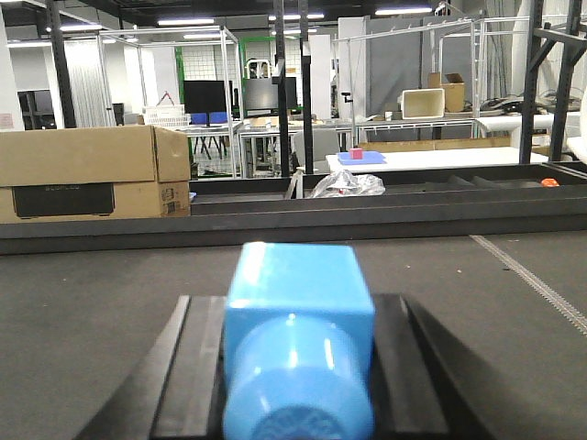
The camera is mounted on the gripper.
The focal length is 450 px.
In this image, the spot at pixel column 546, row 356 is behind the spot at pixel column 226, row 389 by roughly 20.2 inches.
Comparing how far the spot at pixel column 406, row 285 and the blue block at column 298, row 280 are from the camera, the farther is the spot at pixel column 406, row 285.
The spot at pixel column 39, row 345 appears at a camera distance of 27.4 inches.
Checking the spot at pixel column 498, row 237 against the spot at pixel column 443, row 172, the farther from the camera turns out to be the spot at pixel column 443, row 172.
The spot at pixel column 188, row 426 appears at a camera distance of 3.0 inches.
